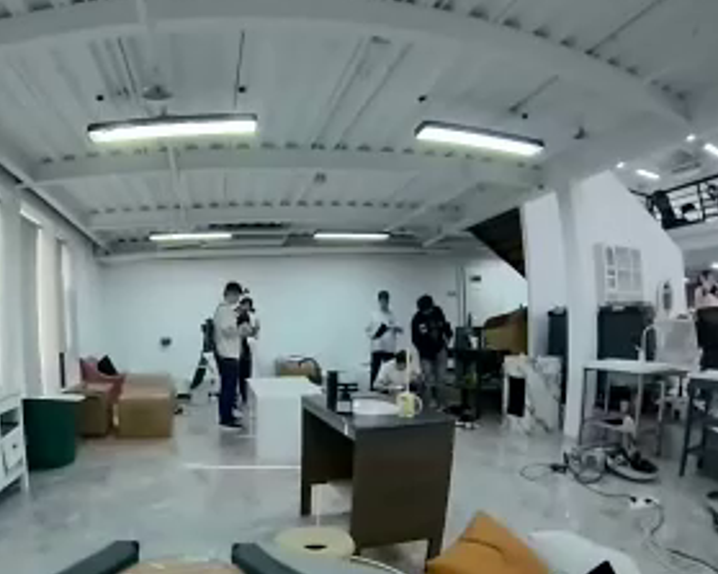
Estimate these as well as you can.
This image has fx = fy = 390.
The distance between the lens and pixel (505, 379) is 4.66 m.
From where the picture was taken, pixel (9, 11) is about 1.29 m away.
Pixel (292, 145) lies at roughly 3.71 m from the camera.
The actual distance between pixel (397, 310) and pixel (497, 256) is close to 1.83 m.
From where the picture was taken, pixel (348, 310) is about 5.68 m away.
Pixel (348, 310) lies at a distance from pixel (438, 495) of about 4.10 m.
